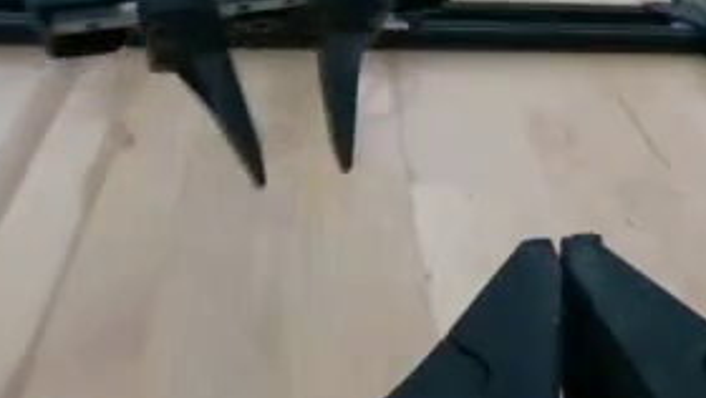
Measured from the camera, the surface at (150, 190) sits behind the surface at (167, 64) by 16.5 cm.
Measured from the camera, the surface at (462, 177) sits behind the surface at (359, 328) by 11.8 cm.
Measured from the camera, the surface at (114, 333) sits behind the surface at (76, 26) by 7.8 cm.
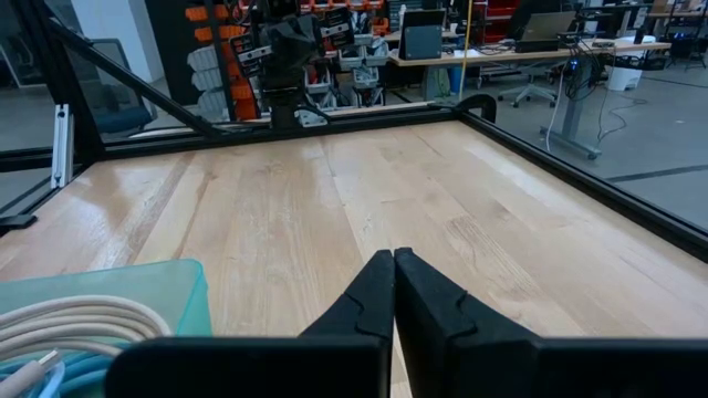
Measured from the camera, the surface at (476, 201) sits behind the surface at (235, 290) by 12.0 cm.
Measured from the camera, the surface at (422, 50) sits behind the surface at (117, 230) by 187.7 cm.
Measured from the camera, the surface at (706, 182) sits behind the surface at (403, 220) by 181.5 cm.
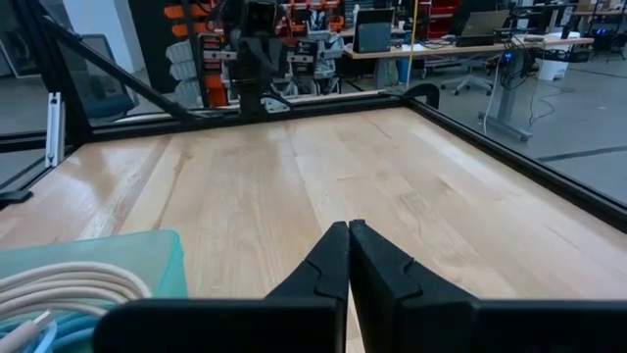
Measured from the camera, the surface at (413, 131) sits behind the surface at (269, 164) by 9.4 cm.
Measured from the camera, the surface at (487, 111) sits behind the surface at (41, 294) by 298.4 cm.
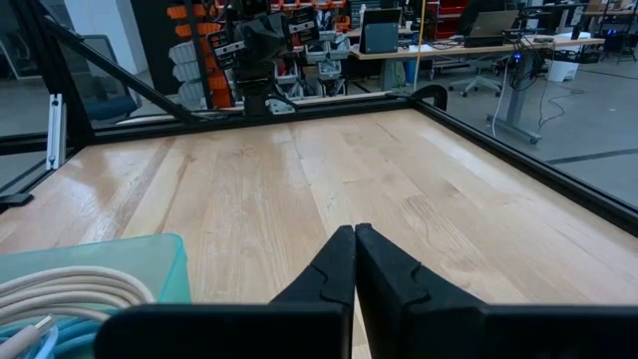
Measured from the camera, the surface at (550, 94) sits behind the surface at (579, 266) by 365.4 cm.
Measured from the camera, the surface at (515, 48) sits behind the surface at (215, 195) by 191.6 cm.
